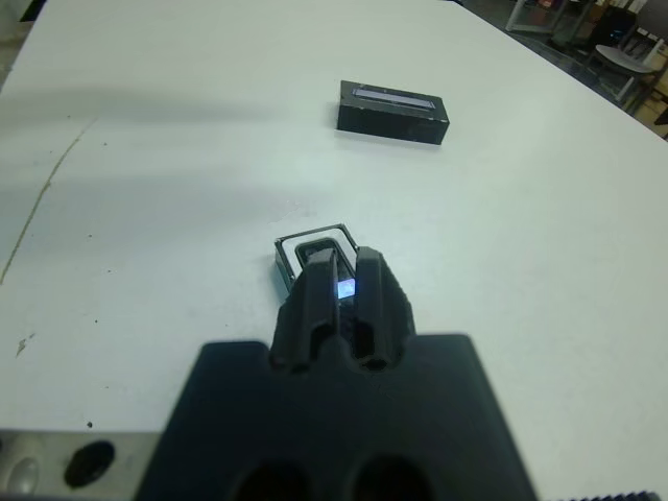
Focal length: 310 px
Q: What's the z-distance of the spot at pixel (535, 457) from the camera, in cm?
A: Approximately 16.2 cm
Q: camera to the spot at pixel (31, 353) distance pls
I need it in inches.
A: Approximately 6.0 in
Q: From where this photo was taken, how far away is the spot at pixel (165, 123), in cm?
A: Approximately 28.1 cm
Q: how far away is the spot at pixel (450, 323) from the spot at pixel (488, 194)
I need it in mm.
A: Approximately 158 mm
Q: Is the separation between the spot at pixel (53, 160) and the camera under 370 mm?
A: Yes
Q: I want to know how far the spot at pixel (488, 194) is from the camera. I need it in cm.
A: Approximately 29.7 cm
